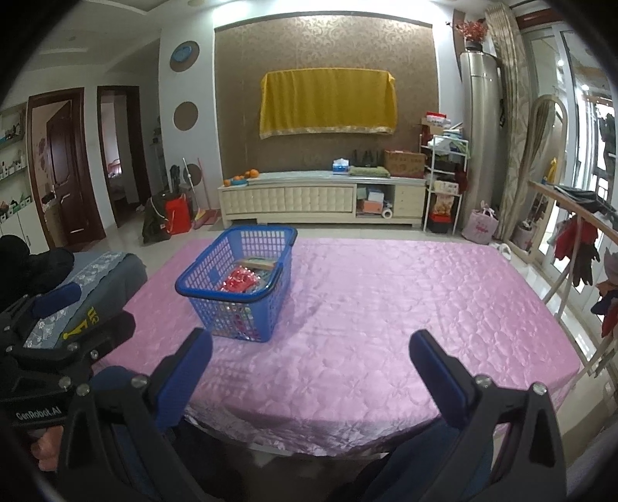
[INFO] 3D dist the point at [129, 212] to the point at [396, 336]: 393 centimetres
[INFO] camera range to the point at [129, 212]: 282 centimetres
[INFO] the point at [396, 134] z-depth: 176 centimetres
[INFO] deeper of the point at [477, 373] and the point at [407, 254]: The point at [407, 254]
